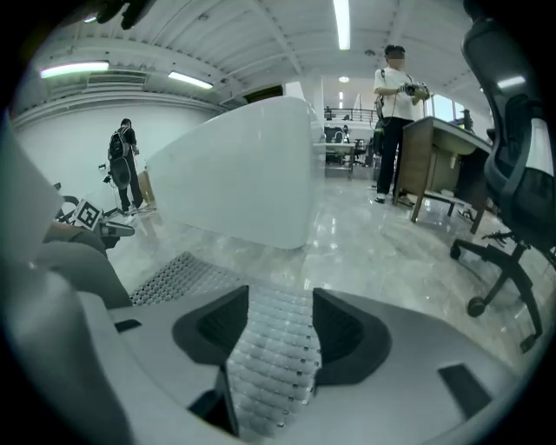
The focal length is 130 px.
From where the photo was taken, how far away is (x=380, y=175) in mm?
1179

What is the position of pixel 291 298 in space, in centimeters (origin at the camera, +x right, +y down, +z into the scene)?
(3.2, 21.7, 35.5)

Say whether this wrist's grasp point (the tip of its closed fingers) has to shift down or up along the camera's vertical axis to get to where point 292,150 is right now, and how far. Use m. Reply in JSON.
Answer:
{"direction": "up", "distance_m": 0.294}

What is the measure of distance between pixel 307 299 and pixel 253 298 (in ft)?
0.522

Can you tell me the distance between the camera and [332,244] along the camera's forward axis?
0.591 m

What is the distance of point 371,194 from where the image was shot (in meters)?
1.499

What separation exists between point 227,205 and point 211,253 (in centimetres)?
23.7

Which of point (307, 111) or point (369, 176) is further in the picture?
point (369, 176)

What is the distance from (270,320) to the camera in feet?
0.970

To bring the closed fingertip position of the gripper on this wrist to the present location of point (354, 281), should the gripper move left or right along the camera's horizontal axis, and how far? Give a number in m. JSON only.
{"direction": "right", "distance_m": 0.254}

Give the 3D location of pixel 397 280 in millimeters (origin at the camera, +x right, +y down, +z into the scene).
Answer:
(416, 199, 355)

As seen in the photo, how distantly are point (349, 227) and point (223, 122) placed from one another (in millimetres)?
827

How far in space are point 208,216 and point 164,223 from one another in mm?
639

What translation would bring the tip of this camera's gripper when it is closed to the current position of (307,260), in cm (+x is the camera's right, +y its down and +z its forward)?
(11.3, 8.9, 39.8)

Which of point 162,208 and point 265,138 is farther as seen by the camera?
point 162,208

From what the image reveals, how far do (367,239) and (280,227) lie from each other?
45.5 centimetres

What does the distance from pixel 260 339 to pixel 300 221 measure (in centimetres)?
40.6

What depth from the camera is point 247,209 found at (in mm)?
561

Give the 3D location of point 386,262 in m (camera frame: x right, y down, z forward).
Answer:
(0.431, 0.157, 0.441)

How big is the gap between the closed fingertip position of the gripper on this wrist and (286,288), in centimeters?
32.0

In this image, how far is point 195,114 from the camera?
3.031m

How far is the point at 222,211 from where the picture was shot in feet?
2.073

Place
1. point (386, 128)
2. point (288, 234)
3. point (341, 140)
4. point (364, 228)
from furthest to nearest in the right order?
point (341, 140) > point (386, 128) > point (364, 228) > point (288, 234)

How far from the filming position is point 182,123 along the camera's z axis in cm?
280.6

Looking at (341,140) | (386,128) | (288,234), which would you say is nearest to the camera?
(288,234)

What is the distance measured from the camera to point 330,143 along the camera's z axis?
2660mm
